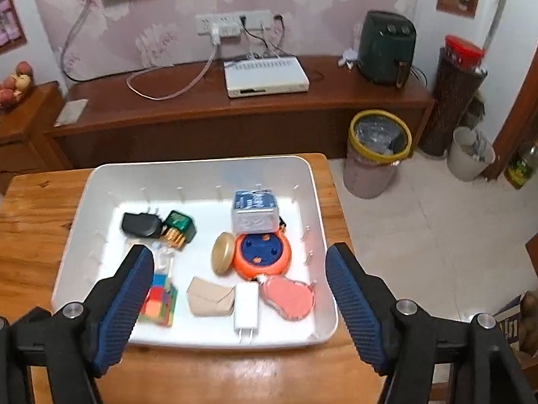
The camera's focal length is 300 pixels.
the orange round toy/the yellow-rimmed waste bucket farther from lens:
The yellow-rimmed waste bucket.
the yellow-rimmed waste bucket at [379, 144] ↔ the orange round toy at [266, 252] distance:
897mm.
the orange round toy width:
71mm.
